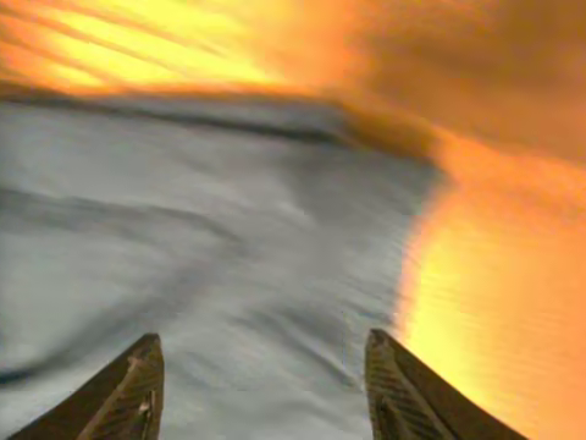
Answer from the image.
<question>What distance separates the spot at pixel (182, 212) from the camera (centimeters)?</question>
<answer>19.2 centimeters.</answer>
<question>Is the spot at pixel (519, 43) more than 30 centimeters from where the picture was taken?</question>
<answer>No.</answer>
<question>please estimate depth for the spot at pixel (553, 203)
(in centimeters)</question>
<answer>18.1 centimeters.</answer>
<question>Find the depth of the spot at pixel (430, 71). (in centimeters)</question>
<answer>17.5 centimeters.</answer>
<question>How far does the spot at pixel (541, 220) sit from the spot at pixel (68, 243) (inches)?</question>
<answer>9.0 inches.</answer>
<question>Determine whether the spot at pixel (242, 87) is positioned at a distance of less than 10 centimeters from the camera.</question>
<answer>No.</answer>
